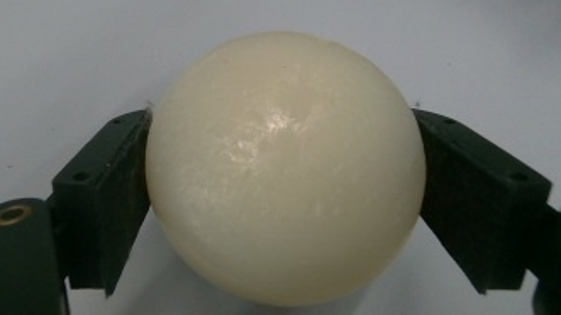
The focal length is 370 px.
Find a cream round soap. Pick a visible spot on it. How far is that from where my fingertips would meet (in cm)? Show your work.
Where the fingertips would meet: at (270, 136), depth ≈ 11.4 cm
Cream round soap: at (285, 149), depth ≈ 7.2 cm
Ahead = object depth − fingertip depth = 7.2 − 11.4 = -4.2 cm
Right of the fingertips ≈ 0.0 cm
Down from the fingertips ≈ 0.0 cm
Total distance = √(ahead² + right² + down²) = √((-4.2)² + 0.0² + 0.0²) = 4.2 cm
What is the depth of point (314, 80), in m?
0.08
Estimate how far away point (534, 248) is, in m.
0.07
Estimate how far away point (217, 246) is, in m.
0.07
